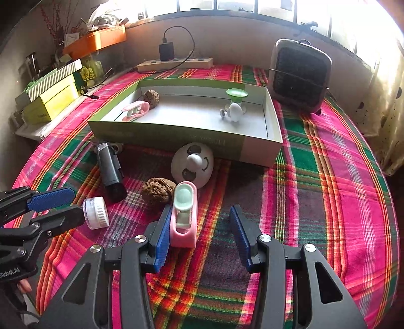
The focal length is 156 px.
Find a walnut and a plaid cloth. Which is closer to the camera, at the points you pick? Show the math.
Walnut: at (157, 193), depth ~ 11.7 cm
Plaid cloth: at (328, 177), depth ~ 14.6 cm
Depths: 11.7 < 14.6
Closer: walnut
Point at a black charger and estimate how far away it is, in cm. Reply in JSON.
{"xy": [166, 51], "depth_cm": 39.5}
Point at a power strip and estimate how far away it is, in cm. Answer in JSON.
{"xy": [174, 62], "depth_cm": 40.3}
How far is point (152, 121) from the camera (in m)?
0.215
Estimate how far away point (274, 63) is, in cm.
21.4
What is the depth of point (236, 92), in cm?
20.7
